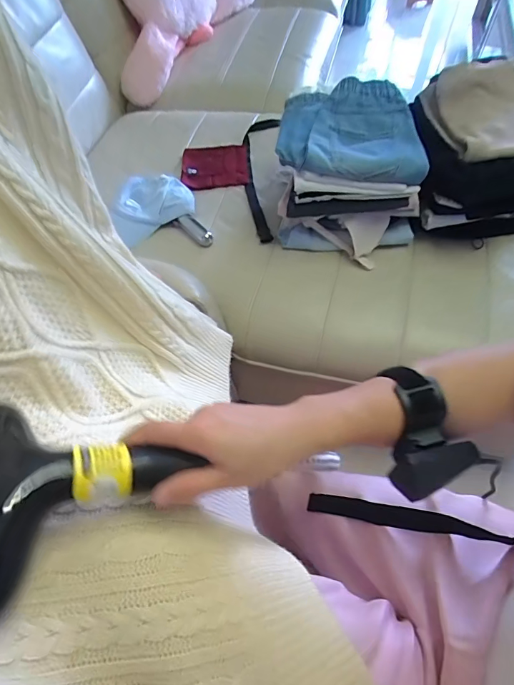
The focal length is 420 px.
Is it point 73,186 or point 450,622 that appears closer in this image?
point 450,622

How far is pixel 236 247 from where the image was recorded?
0.95 metres

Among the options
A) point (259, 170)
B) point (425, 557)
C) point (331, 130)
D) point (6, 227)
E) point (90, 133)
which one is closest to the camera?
point (6, 227)

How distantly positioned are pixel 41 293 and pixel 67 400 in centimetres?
9.9

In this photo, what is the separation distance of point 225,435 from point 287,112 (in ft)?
2.58

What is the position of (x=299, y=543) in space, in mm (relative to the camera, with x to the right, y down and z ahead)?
(61, 289, 597)

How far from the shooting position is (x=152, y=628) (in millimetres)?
267

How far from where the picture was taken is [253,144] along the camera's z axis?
1135 mm

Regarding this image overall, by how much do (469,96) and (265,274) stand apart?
517 millimetres

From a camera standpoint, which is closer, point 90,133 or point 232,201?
point 232,201

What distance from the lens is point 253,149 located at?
1120mm

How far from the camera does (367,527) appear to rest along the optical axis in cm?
49.7

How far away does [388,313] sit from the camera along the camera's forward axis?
0.84 m

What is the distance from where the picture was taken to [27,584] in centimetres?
27.0

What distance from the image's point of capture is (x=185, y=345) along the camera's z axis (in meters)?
0.53

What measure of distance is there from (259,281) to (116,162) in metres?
0.69

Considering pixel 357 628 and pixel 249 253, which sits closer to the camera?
pixel 357 628

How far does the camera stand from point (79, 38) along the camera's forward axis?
1242mm

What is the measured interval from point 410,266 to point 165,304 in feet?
1.85

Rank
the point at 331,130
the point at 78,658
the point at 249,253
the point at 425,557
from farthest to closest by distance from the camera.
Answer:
the point at 249,253 > the point at 331,130 > the point at 425,557 > the point at 78,658

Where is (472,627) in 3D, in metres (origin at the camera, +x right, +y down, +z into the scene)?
(0.176, 0.233, 0.339)

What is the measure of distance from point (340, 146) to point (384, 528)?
25.93 inches

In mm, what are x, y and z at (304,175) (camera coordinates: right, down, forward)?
(90, -318, 795)
